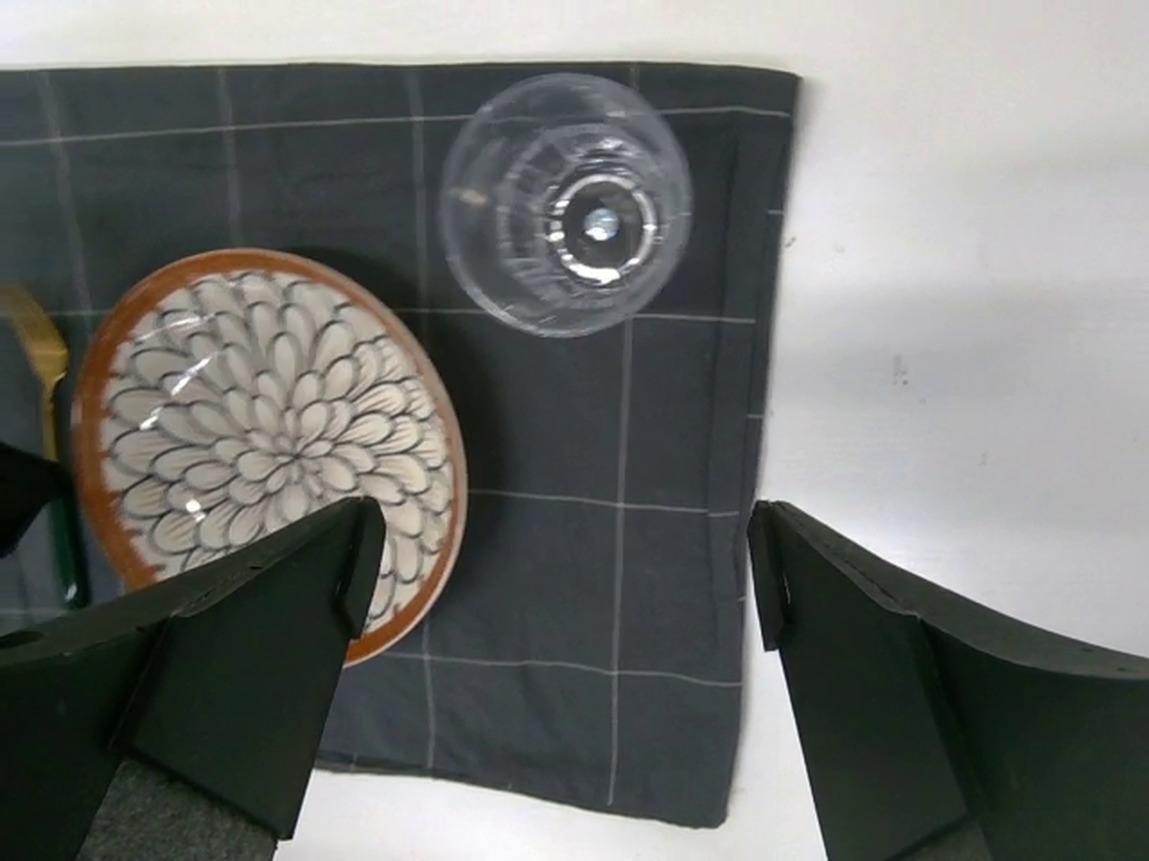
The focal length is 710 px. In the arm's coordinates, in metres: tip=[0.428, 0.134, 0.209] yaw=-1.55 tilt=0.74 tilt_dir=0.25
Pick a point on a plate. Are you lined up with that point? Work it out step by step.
Plate: pixel (254, 393)
Where the gripper would land if it went straight down: (660, 406)
Offset right in the picture ≈ -0.205 m
Offset up in the picture ≈ 0.002 m
Picture right, in the arm's axes = (cos(yaw), sin(yaw)) = (cos(-1.55), sin(-1.55)) = (0.021, -1.000)
Picture up, in the arm's axes = (-sin(yaw), cos(yaw)) = (1.000, 0.021)
Move = offset right × picture right + offset up × picture up = -0.205 × (0.021, -1.000) + 0.002 × (1.000, 0.021) = (-0.002, 0.205) m
Goal = tip + move = (0.428, 0.134) + (-0.002, 0.205) = (0.426, 0.339) m
Distance to move = √((-0.002)² + 0.205²) = 0.205 m
Lined up (within 0.02 m)? 0.205 ≥ 0.02, so no
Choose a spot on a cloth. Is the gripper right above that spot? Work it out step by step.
Cloth: pixel (568, 673)
Where the gripper would land if it went straight down: (660, 406)
Offset right in the picture ≈ -0.045 m
Offset up in the picture ≈ -0.137 m
Picture right, in the arm's axes = (cos(yaw), sin(yaw)) = (cos(-1.55), sin(-1.55)) = (0.021, -1.000)
Picture up, in the arm's axes = (-sin(yaw), cos(yaw)) = (1.000, 0.021)
Move = offset right × picture right + offset up × picture up = -0.045 × (0.021, -1.000) + (-0.137) × (1.000, 0.021) = (-0.138, 0.042) m
Goal = tip + move = (0.428, 0.134) + (-0.138, 0.042) = (0.290, 0.176) m
Distance to move = √((-0.138)² + 0.042²) = 0.144 m
Lined up (within 0.02 m)? 0.144 ≥ 0.02, so no
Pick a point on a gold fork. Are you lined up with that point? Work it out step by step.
Gold fork: pixel (42, 341)
Where the gripper would land if it went straight down: (660, 406)
Offset right in the picture ≈ -0.334 m
Offset up in the picture ≈ 0.028 m
Picture right, in the arm's axes = (cos(yaw), sin(yaw)) = (cos(-1.55), sin(-1.55)) = (0.021, -1.000)
Picture up, in the arm's axes = (-sin(yaw), cos(yaw)) = (1.000, 0.021)
Move = offset right × picture right + offset up × picture up = -0.334 × (0.021, -1.000) + 0.028 × (1.000, 0.021) = (0.021, 0.335) m
Goal = tip + move = (0.428, 0.134) + (0.021, 0.335) = (0.449, 0.469) m
Distance to move = √(0.021² + 0.335²) = 0.336 m
Lined up (within 0.02 m)? 0.336 ≥ 0.02, so no
